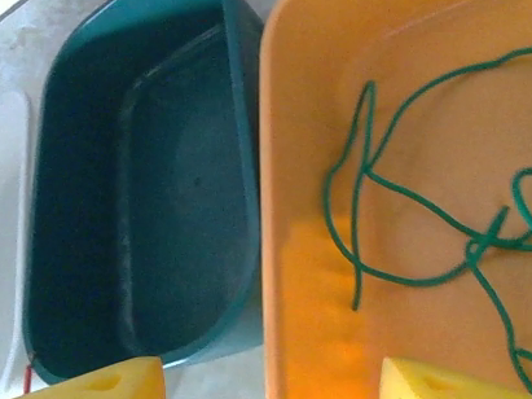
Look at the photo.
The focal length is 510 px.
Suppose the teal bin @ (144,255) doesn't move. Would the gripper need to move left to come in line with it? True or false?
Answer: True.
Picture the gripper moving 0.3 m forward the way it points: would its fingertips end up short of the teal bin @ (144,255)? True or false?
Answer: False.
